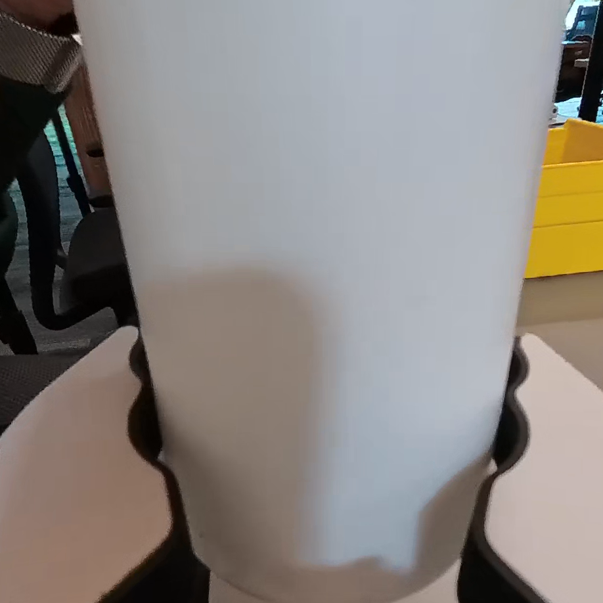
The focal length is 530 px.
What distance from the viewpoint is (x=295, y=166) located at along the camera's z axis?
0.070 metres

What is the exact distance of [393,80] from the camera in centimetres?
6.7

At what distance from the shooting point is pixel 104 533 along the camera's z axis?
2.81 inches

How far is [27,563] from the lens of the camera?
2.65 inches

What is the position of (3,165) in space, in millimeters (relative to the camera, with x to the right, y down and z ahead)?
(-121, -52, 232)

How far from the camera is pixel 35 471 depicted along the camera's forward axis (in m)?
0.083

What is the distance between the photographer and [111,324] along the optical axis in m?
2.066

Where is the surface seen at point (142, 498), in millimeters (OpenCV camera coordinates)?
(-24, 30, 77)

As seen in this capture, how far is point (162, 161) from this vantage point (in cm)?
7.7

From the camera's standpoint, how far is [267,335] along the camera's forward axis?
0.261 ft

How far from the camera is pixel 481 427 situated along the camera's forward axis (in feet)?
0.312
